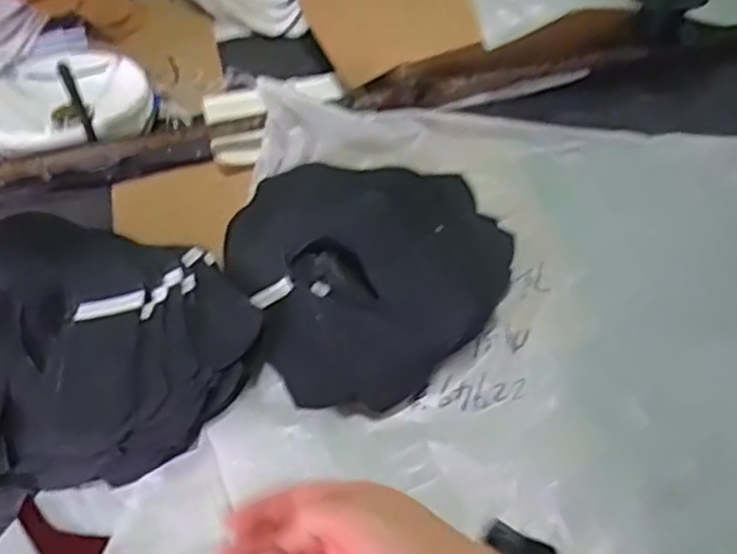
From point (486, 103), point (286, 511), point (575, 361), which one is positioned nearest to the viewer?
point (286, 511)

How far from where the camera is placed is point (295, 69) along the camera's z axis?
940 mm

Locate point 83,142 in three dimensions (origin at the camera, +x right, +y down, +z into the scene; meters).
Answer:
(-0.311, -0.147, 0.800)

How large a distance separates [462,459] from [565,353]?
0.15 metres

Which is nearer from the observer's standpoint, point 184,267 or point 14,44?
point 184,267

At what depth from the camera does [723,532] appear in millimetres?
571

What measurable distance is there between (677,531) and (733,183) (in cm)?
36.5

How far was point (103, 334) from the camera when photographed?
0.64m

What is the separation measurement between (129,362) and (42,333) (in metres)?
0.09

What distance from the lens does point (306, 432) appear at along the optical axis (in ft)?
2.01

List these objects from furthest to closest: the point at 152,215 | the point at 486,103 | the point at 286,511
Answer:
the point at 486,103
the point at 152,215
the point at 286,511

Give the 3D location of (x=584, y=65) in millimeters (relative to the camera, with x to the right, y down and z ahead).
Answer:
(255, -249, 862)

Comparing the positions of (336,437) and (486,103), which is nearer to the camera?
(336,437)

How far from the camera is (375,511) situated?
1.202 feet

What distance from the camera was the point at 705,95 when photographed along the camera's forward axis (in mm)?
879

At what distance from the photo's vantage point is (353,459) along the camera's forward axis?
1.965 ft

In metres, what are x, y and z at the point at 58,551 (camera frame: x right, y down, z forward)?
(-0.244, 0.216, 0.576)

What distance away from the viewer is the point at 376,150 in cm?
82.0

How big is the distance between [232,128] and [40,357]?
0.33 m

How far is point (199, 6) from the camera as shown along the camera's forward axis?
1.03 m

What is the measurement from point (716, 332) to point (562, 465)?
0.20 metres

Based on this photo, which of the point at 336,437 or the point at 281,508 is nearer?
the point at 281,508

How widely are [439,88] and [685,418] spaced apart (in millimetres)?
440
